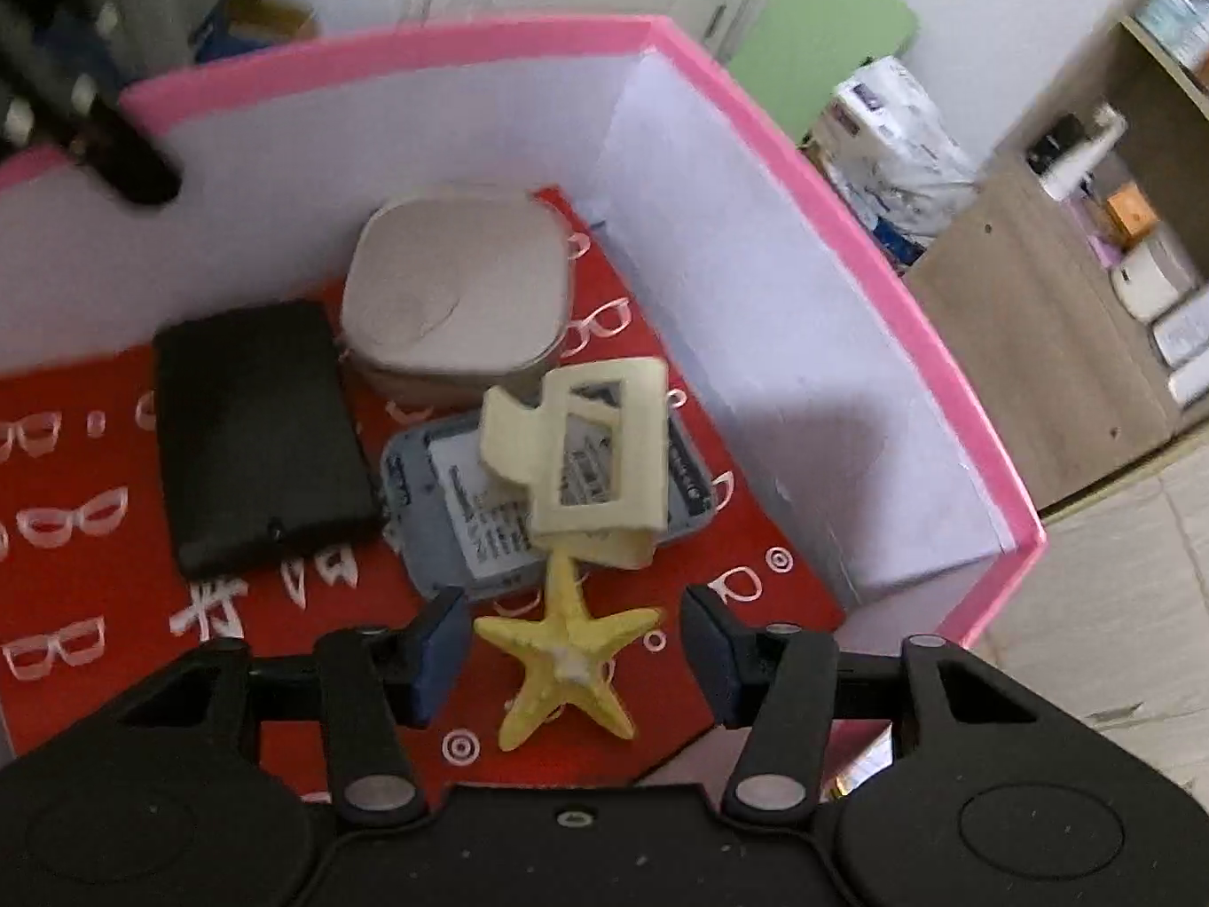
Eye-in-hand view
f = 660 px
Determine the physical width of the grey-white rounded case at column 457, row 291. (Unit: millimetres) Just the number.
75
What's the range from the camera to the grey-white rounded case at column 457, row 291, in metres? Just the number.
0.21
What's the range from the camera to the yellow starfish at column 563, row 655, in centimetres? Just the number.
17
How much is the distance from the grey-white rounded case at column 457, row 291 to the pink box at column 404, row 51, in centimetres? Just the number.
8
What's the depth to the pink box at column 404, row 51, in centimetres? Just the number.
16
